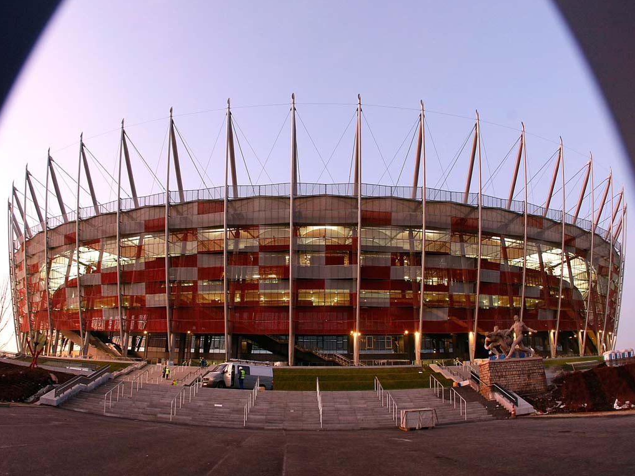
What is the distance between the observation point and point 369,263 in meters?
60.7

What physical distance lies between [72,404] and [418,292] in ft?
135

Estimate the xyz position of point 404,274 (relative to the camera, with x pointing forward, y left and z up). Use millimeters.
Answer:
(61183, -11065, -4666)

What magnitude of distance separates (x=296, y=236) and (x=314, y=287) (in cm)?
695

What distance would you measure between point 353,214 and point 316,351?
1868 cm

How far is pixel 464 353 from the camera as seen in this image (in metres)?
69.4

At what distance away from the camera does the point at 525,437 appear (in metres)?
18.1

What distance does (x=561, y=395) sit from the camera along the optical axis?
31.0 meters

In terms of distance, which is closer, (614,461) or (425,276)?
(614,461)

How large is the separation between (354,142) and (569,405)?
43712 millimetres

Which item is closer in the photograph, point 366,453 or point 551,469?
point 551,469

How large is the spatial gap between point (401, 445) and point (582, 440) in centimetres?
606

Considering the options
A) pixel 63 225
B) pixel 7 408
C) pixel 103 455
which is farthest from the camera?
pixel 63 225

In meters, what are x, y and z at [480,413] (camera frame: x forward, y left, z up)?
(30.11, -10.15, -10.97)

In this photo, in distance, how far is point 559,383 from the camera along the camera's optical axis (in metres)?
34.2

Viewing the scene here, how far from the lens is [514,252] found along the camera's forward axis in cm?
6686

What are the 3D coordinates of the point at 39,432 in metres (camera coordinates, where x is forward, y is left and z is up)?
(18.64, 10.73, -7.48)

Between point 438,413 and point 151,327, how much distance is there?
44308mm

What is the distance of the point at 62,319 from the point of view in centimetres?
7128

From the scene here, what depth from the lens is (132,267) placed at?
65394 mm

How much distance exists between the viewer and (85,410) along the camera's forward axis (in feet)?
103

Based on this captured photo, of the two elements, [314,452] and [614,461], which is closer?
[614,461]

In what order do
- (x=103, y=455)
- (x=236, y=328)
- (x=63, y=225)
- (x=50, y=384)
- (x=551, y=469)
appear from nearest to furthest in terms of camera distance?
(x=551, y=469), (x=103, y=455), (x=50, y=384), (x=236, y=328), (x=63, y=225)
